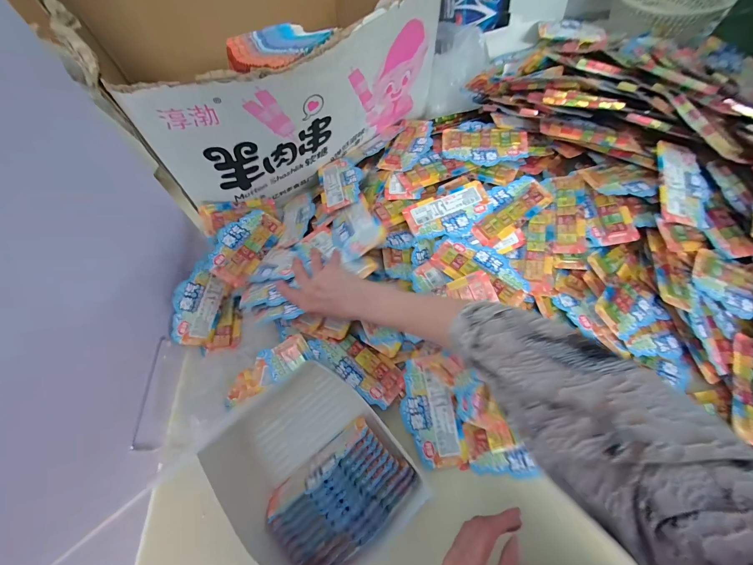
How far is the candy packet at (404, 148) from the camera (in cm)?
59.0
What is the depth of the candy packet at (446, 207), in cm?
52.8
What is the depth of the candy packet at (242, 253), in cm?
52.3
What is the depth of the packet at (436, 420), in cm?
44.2
